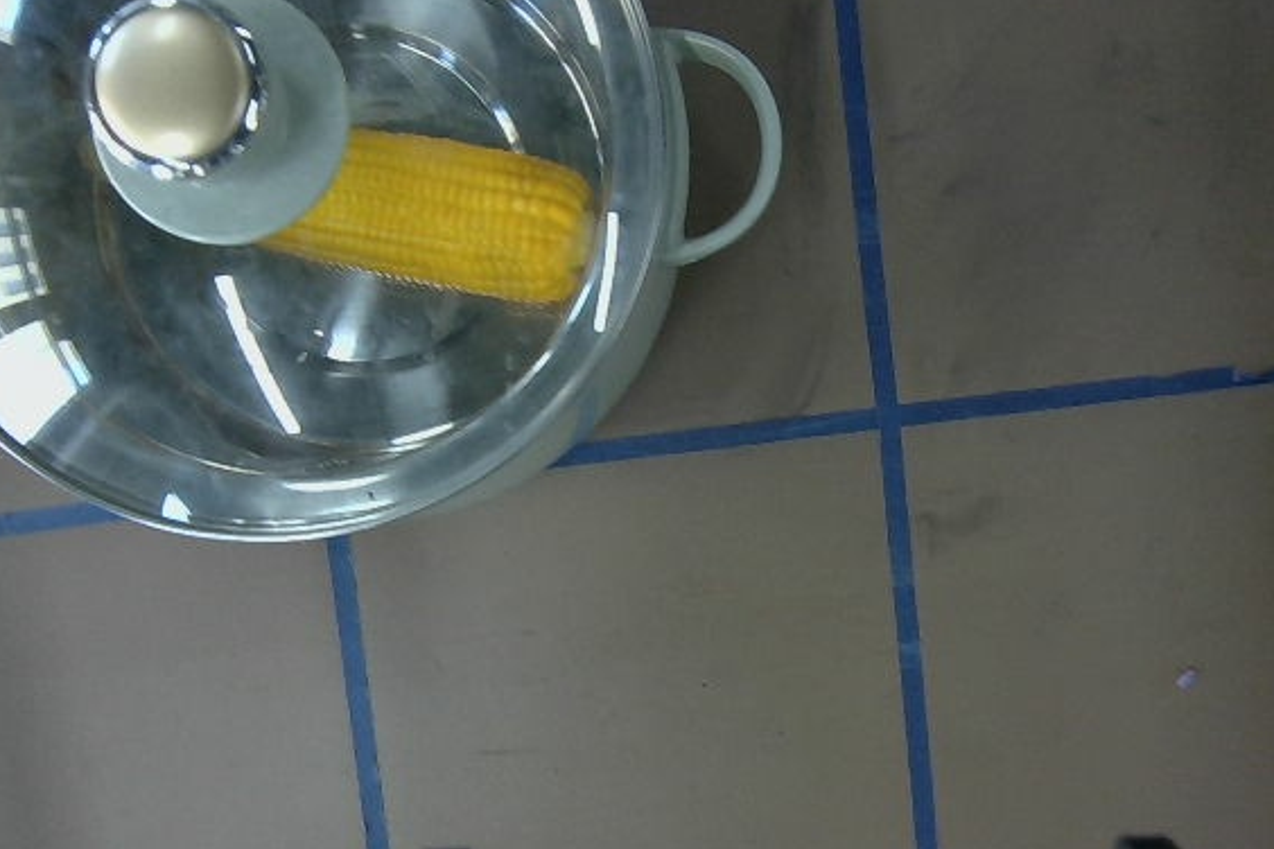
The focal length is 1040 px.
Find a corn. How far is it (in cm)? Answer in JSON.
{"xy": [419, 208], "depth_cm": 35.1}
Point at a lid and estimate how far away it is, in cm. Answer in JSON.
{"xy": [213, 382], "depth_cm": 37.1}
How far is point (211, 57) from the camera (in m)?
0.247
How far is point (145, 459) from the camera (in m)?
0.332
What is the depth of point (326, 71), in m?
0.273
